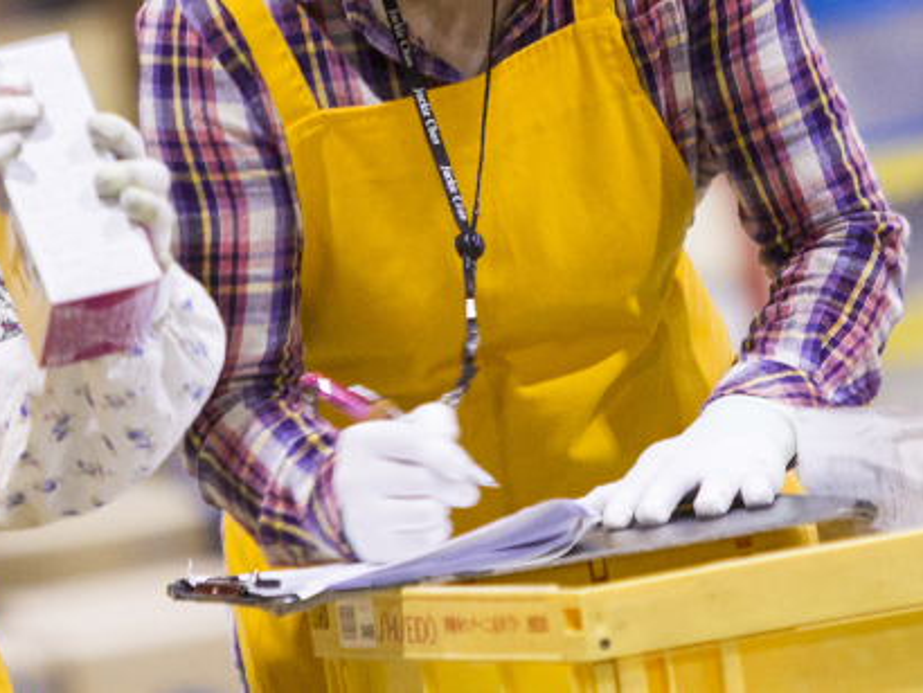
longest dimension the clipboard seen at (x=584, y=550)
In m, please.
0.3 metres.

